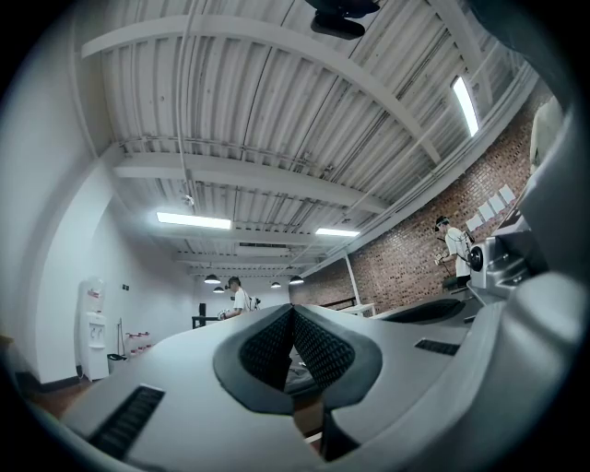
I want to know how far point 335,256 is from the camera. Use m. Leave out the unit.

5.094

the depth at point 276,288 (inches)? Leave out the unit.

230.2

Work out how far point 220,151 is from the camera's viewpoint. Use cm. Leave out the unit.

165.4

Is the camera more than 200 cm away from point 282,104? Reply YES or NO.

NO.

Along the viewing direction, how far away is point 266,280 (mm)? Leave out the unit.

5738

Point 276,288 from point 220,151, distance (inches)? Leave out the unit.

217.7

